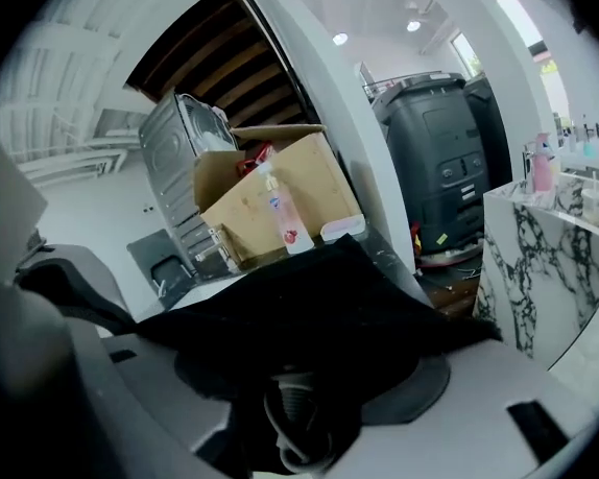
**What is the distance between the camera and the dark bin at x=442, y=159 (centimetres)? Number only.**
54.6

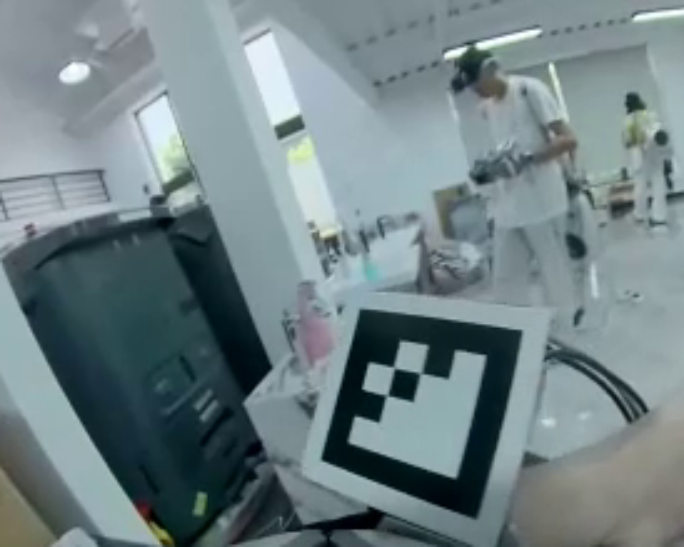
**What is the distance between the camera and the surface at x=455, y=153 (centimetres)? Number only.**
545.0

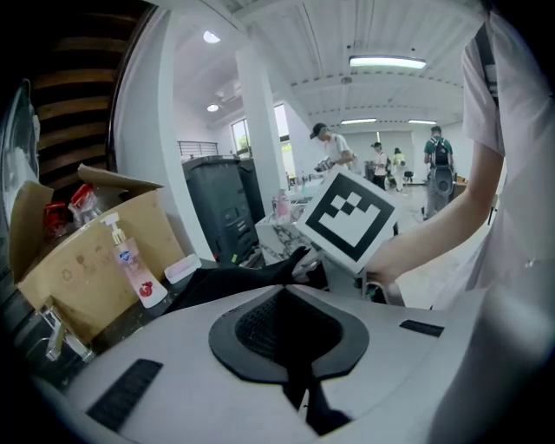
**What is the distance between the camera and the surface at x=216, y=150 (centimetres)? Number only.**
610.1

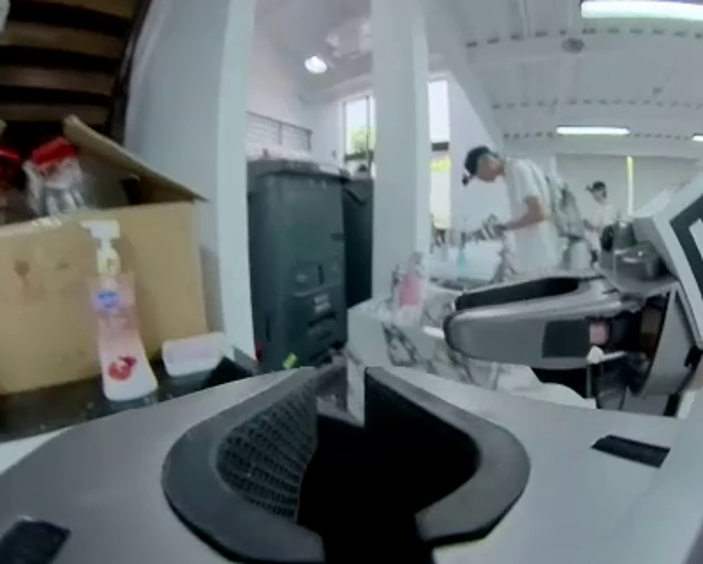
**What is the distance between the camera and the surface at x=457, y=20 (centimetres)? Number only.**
167.9

